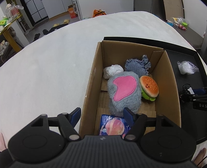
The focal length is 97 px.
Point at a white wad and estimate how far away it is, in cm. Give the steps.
Location: (112, 70)
Edge pixels: (103, 75), (121, 66)
Span in the image = √((121 − 103)² + (75 − 66)²) = 20 px
Actual span ≈ 4.7 cm
Depth = focal length × actual span ÷ span in the image = 97 × 4.7 ÷ 20 = 22.8 cm
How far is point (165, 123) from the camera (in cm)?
7.3
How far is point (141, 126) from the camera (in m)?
0.073
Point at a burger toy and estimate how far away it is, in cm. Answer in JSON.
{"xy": [149, 87], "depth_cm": 18.2}
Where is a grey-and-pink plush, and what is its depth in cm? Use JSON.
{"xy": [124, 90], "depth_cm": 15.6}
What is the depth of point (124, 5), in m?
1.121
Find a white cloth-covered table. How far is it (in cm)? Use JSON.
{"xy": [51, 64], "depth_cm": 33.1}
